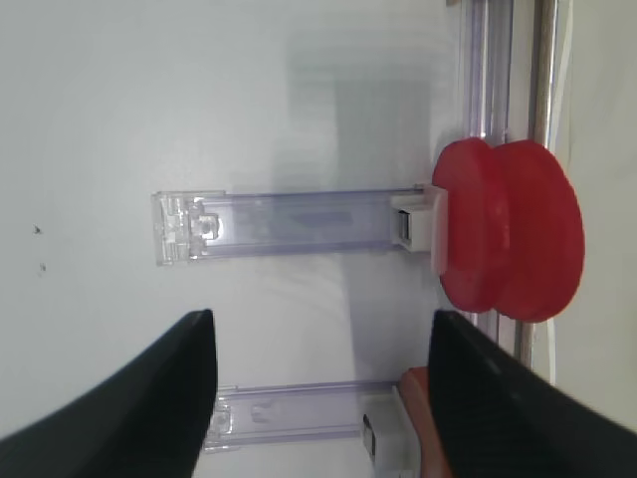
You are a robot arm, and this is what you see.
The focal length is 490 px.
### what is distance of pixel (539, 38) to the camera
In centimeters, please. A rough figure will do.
26 cm

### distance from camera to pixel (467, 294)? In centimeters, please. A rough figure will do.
21 cm

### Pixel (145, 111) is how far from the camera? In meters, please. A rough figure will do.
0.25 m

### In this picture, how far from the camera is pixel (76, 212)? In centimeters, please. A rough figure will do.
26 cm

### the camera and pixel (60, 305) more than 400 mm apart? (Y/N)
N

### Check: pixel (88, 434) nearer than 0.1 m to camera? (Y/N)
Y

